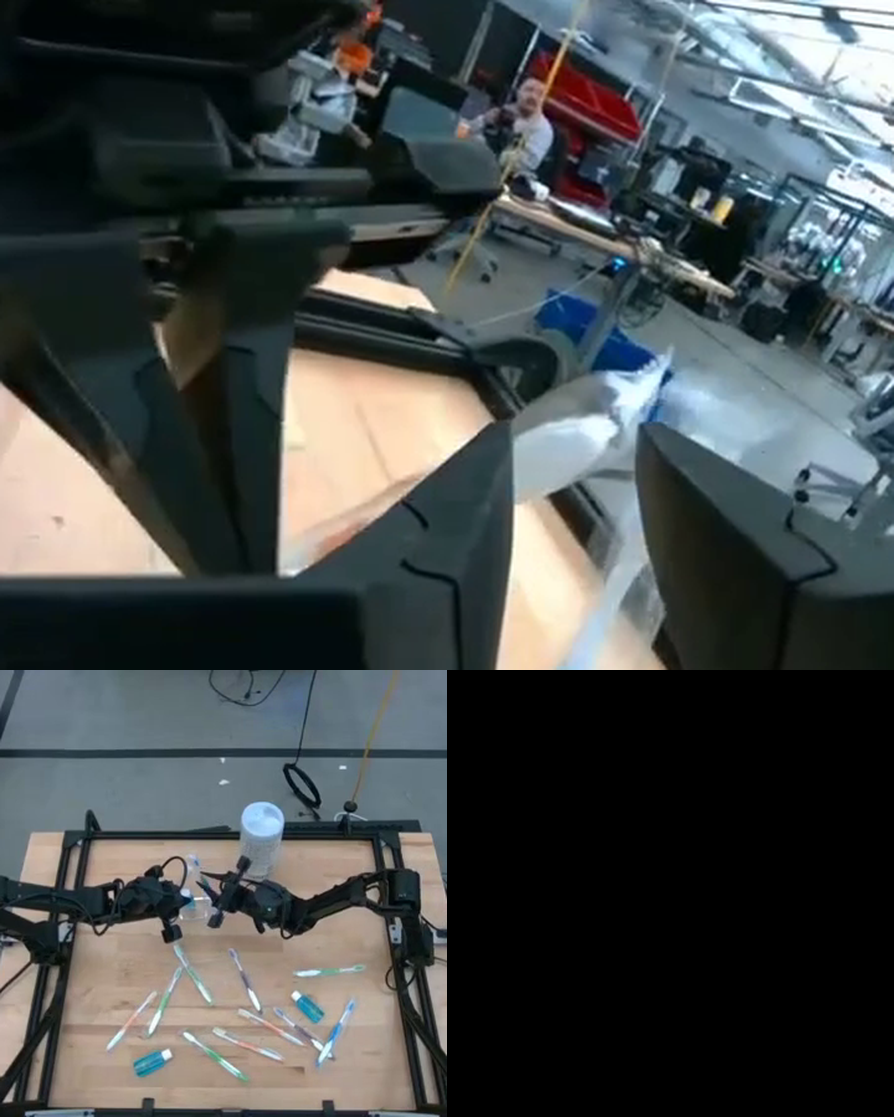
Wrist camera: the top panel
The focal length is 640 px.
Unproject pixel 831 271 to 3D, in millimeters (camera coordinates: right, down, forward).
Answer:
(3072, -513, 4807)

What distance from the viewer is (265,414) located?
0.136 metres

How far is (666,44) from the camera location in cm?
467.2

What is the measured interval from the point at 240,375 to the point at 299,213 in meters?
0.038

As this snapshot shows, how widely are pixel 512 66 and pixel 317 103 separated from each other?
2.699m

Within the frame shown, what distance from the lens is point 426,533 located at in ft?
0.221

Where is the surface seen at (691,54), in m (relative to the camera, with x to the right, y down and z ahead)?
(1.854, -2.132, 4.669)

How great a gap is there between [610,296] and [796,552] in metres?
3.000

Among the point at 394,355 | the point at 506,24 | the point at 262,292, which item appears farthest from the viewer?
the point at 506,24

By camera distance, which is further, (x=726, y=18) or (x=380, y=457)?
(x=726, y=18)

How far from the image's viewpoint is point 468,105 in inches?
82.51

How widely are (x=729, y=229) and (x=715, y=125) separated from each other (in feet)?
2.612

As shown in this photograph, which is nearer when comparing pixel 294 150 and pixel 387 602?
pixel 387 602

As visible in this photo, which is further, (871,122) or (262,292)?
(871,122)

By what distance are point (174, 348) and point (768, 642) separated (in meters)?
0.137

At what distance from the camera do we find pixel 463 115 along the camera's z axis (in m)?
2.095

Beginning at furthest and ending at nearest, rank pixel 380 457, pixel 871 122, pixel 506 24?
pixel 871 122 → pixel 506 24 → pixel 380 457

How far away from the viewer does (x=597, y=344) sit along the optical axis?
117.91 inches

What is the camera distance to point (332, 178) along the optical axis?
0.157m

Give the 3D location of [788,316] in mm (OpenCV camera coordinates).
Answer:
(2879, -158, 5121)

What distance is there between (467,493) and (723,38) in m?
5.436

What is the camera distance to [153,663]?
0.038 m

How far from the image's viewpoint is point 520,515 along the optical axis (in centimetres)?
39.5
